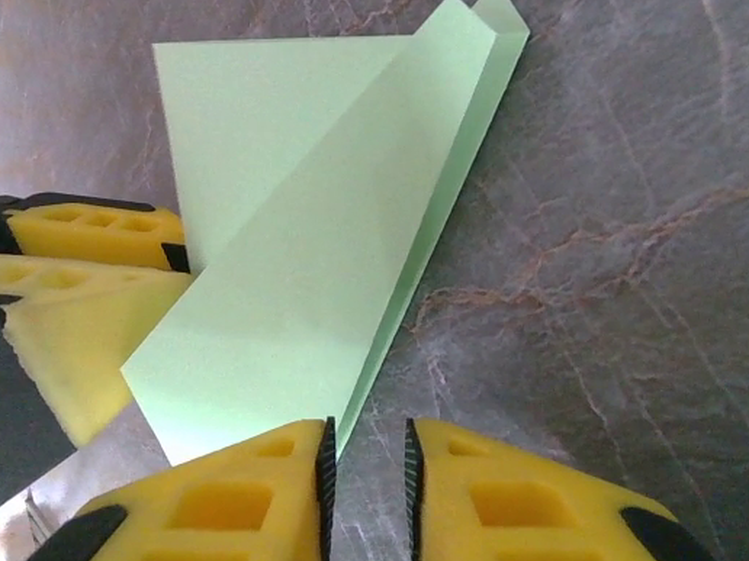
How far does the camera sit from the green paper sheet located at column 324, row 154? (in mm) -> 105 mm
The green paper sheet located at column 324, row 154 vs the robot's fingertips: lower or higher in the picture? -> higher
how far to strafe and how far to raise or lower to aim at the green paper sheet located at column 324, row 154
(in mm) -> left 9 mm, then up 40 mm
